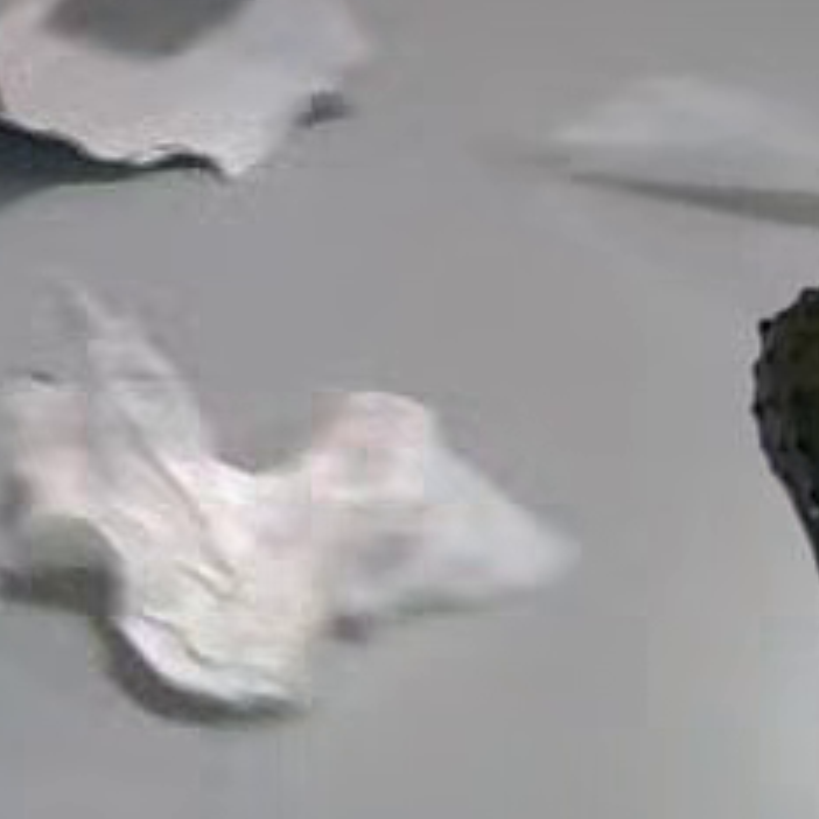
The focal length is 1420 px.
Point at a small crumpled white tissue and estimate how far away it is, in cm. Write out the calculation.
Position in the image: (250, 519)
Edges: (4, 457), (475, 604)
Size in the image = √((475 - 4)² + (604 - 457)²) = 493 px
Physical size ≈ 8.6 cm
Depth = focal length × physical size / size in the image = 1420 × 8.6 / 493 = 24.8 cm
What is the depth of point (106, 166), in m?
0.379
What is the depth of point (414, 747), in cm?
21.5
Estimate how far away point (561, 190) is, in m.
0.373
